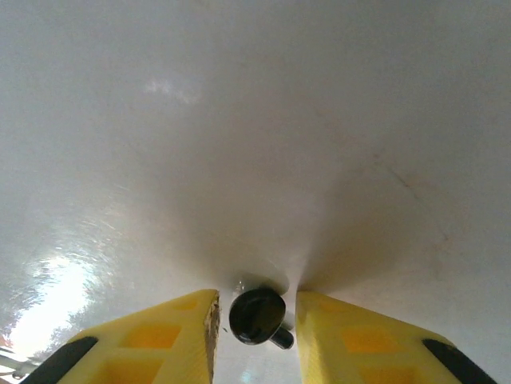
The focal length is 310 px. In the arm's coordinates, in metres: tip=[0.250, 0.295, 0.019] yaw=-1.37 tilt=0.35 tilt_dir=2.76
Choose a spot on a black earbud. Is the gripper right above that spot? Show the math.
Black earbud: pixel (258, 311)
Going straight down, the gripper lands at: (258, 304)
Gap right in the image ≈ 0.001 m
Gap up in the image ≈ 0.009 m (as if seen from straight overhead; perspective puts the point's pixel below the landing spot)
Image right, in the arm's axes = (cos(yaw), sin(yaw)) = (cos(-1.37), sin(-1.37)) = (0.199, -0.980)
Image up, in the arm's axes = (-sin(yaw), cos(yaw)) = (0.980, 0.199)
Move = gap right × image right + gap up × image up = 0.001 × (0.199, -0.980) + 0.009 × (0.980, 0.199) = (0.009, 0.001) m
Target = tip + move = (0.250, 0.295) + (0.009, 0.001) = (0.259, 0.296) m
Length of the move = √(0.009² + 0.001²) = 0.009 m
Lined up (within 0.02 m)? 0.009 < 0.02, so yes
